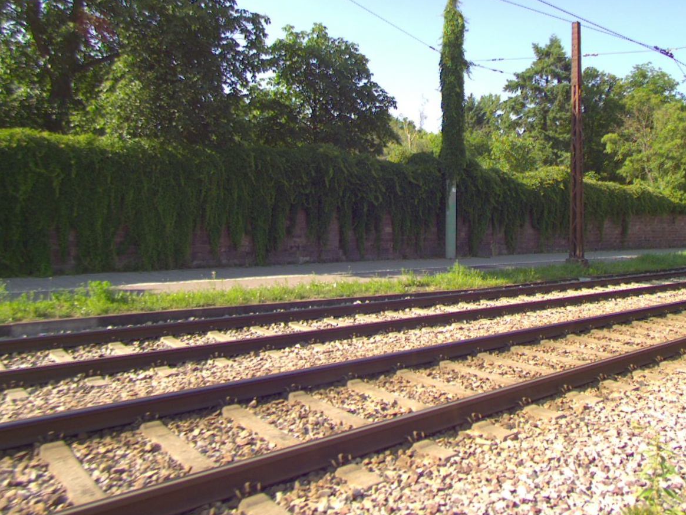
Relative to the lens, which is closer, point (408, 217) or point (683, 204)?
point (408, 217)

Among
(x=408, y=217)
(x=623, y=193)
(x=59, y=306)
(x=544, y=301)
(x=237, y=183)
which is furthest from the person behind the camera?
(x=623, y=193)

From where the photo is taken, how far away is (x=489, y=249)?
2257 cm

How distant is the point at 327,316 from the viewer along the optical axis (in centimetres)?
923

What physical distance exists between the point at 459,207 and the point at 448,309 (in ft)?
37.1

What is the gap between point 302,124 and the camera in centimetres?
2451

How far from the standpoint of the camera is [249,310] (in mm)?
9359

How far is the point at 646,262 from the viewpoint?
19.5 metres

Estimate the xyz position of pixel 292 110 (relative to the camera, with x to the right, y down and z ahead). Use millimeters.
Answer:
(-1876, -5208, 21355)

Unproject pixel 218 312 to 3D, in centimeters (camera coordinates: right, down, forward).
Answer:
(-188, 80, 904)

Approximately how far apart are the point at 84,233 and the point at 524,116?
4853 centimetres

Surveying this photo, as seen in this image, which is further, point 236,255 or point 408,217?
point 408,217

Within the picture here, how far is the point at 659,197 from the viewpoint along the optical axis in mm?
31230

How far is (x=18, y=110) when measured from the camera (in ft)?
51.5

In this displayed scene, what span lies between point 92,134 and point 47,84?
14.6 feet

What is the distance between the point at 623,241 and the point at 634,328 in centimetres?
2363

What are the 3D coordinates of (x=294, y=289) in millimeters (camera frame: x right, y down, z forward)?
(-875, 553, 10656)

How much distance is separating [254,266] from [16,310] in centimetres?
786

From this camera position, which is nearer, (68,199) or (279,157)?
(68,199)

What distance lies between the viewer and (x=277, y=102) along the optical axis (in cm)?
2141

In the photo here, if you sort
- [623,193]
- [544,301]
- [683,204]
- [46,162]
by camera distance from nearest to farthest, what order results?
[544,301] < [46,162] < [623,193] < [683,204]

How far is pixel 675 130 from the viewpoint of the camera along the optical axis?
3411 cm

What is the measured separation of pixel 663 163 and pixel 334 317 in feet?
112
